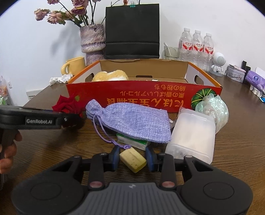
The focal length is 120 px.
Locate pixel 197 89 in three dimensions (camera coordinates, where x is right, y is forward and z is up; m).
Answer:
(0.124, 0.209, 0.057)

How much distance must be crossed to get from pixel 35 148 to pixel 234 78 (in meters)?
0.894

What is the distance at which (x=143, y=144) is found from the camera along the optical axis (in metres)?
0.168

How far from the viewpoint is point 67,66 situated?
484mm

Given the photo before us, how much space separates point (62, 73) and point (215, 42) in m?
0.822

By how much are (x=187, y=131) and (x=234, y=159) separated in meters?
0.113

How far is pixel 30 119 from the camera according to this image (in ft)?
0.321

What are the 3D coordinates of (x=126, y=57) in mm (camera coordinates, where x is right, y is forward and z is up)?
(-34, 534, 292)

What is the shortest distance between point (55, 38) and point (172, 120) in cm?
89.4

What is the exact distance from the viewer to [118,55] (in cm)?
53.1

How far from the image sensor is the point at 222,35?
439mm

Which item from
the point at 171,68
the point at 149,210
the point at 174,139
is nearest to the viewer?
the point at 149,210

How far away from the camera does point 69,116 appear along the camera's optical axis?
0.157 metres

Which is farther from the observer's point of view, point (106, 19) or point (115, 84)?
point (106, 19)

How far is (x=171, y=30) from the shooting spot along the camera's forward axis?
0.505 meters

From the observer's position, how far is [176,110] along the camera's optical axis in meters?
0.247

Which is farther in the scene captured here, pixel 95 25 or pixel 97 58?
pixel 97 58
